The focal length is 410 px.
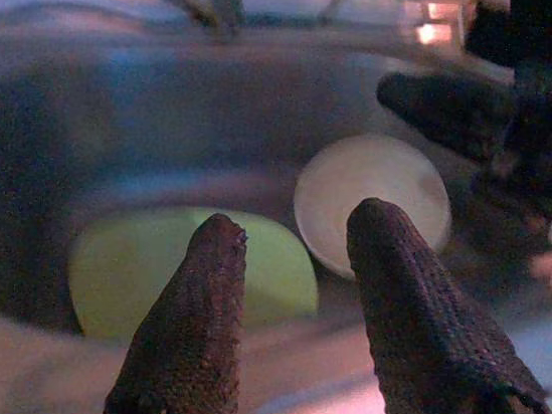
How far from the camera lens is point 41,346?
0.139 metres

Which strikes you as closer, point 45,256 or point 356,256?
point 356,256

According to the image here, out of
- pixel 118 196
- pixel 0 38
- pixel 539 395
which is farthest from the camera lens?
pixel 118 196

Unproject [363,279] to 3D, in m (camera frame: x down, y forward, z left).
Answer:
(0.016, 0.087, -0.019)

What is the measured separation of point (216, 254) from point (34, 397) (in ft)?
0.293

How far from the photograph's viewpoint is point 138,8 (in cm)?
45.2

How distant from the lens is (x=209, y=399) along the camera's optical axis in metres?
0.060

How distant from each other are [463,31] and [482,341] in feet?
1.879

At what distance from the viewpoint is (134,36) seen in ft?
1.322

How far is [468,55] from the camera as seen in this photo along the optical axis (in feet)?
1.707

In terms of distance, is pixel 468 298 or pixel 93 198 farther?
pixel 93 198

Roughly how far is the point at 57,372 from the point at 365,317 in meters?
0.106

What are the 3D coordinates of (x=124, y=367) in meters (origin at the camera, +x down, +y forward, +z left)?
(0.024, 0.060, 0.023)

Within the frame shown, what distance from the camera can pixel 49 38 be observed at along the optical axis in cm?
36.4

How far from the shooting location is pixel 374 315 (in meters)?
0.079

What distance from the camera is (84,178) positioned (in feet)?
1.409

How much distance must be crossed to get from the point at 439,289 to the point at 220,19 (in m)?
0.460
